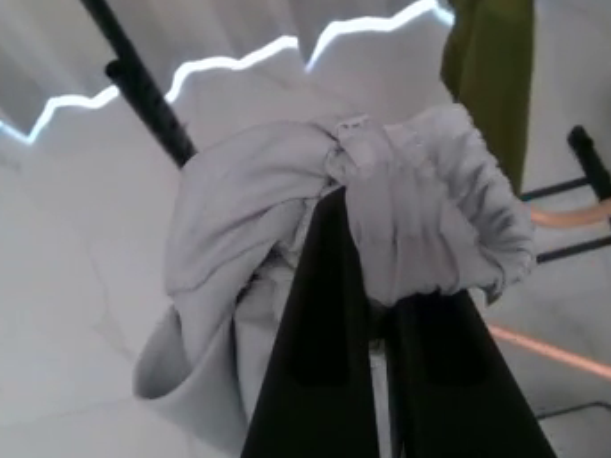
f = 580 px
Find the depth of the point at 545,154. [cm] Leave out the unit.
129
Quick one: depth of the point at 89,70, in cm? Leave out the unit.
153
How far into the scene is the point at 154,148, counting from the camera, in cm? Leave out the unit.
151
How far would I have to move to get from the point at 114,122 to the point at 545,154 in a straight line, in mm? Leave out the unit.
1102
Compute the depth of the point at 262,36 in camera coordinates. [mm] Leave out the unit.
1545
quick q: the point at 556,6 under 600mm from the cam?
no
